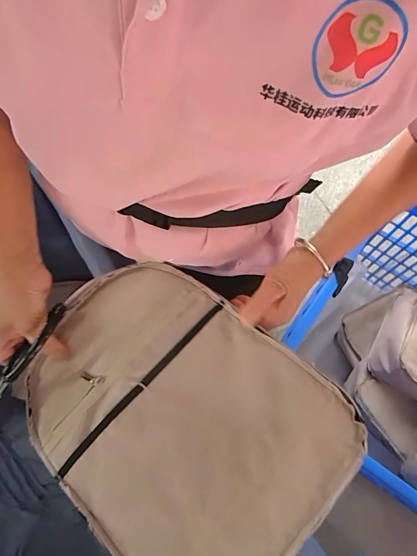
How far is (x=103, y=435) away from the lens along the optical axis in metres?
0.388

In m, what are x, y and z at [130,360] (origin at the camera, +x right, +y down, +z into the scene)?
(-0.089, 0.097, 0.416)

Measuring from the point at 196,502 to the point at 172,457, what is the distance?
0.052 meters

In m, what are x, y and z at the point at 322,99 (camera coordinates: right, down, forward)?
(0.066, -0.101, 0.210)

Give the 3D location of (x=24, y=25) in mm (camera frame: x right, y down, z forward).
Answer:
(-90, -124, 195)

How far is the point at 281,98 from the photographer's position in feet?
0.713

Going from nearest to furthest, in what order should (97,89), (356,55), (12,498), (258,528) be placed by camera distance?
(356,55), (97,89), (258,528), (12,498)

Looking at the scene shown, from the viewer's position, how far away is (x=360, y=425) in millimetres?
363

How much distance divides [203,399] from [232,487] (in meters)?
0.096

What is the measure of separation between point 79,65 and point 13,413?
1.227 meters

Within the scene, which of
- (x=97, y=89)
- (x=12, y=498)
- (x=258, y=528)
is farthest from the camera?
(x=12, y=498)

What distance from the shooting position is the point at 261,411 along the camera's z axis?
390 millimetres

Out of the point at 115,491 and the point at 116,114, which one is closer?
the point at 116,114

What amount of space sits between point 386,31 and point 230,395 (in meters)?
0.343

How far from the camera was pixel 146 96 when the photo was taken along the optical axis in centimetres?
22.2

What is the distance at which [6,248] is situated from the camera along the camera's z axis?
1.309 feet

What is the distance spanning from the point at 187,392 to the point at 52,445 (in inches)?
6.34

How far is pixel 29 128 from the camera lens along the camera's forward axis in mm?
264

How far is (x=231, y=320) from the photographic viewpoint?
1.390ft

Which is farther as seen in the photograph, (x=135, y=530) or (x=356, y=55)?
(x=135, y=530)

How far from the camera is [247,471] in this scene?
14.60 inches

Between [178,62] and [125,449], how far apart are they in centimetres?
35.7

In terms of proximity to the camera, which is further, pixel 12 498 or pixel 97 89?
pixel 12 498
